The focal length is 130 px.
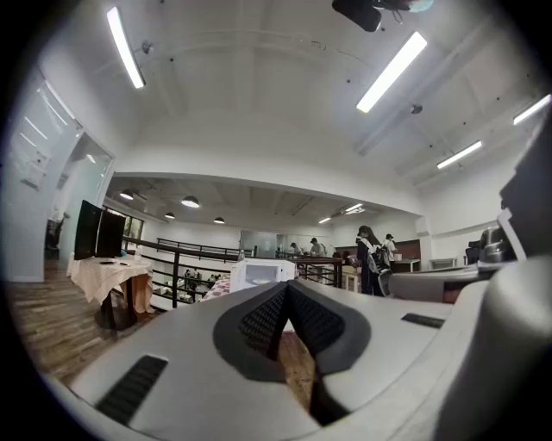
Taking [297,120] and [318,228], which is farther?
[318,228]

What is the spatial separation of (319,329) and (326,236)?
19.656 ft

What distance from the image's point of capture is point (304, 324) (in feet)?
0.261

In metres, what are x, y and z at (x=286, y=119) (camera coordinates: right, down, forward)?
(0.066, -1.828, 2.079)

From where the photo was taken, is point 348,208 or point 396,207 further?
point 348,208

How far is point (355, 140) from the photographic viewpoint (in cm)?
234.4

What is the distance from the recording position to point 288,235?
5365 millimetres

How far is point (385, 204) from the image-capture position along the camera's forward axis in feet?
8.301

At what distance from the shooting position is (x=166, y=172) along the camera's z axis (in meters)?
1.704

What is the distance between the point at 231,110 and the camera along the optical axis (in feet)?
6.139

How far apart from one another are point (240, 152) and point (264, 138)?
51.9 cm

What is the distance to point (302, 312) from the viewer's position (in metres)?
0.083

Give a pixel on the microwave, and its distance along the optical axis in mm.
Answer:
(260,275), 1130 mm

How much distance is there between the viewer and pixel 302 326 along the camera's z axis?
8.1cm

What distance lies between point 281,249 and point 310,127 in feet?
14.266

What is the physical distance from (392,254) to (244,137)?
4231 mm

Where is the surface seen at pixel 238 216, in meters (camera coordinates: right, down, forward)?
(-1.803, -0.031, 5.086)

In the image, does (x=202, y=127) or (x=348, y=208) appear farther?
(x=348, y=208)
